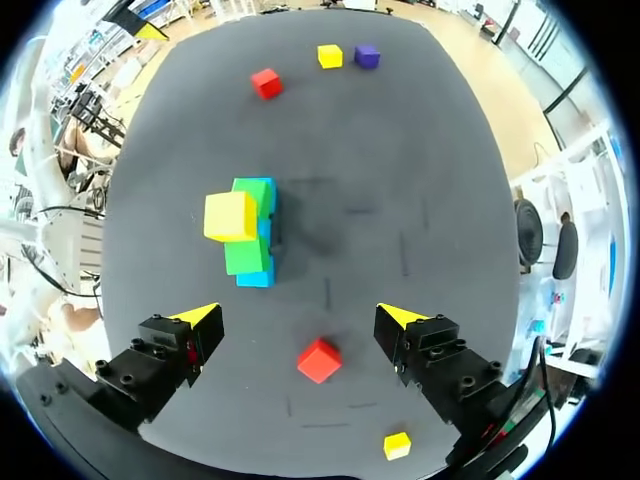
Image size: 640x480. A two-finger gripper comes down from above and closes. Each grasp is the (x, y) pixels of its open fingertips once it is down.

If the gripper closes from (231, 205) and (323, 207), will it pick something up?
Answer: No

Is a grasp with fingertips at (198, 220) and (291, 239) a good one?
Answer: Yes

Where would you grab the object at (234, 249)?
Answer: [[203, 227], [282, 220]]

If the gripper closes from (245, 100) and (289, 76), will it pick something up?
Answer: Yes

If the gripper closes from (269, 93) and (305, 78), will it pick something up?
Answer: No

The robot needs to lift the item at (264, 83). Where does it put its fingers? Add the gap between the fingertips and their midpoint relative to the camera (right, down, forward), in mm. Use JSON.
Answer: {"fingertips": [[251, 96], [283, 80]], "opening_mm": 52, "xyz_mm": [-55, -206, 244]}

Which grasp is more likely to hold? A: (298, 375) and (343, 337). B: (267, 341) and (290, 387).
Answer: A

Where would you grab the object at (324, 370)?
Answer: [[299, 342], [337, 370]]

